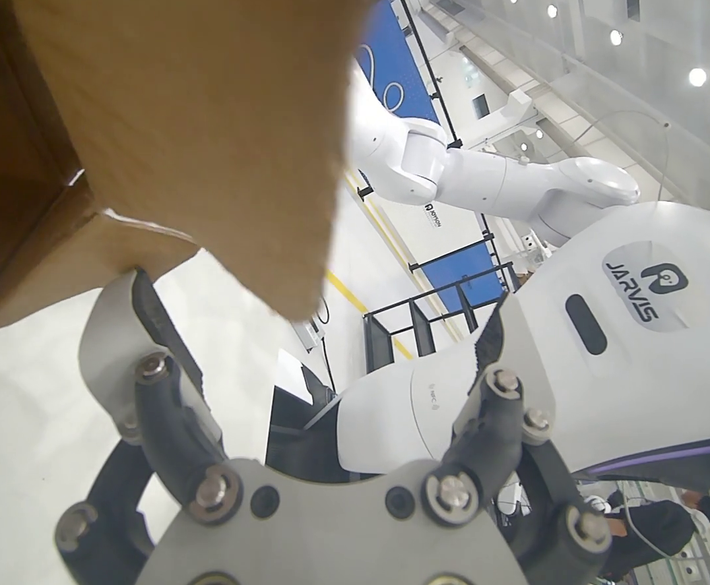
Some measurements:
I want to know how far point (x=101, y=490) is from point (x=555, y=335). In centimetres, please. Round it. Around 40 centimetres, point to point.
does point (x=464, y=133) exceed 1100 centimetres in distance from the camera No.
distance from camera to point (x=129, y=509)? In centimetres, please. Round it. It's roughly 7 centimetres from the lens.
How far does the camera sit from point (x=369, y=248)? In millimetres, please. Maybe 3164 millimetres.
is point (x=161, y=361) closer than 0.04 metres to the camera No.
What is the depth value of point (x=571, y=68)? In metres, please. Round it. It's 4.26 metres away.
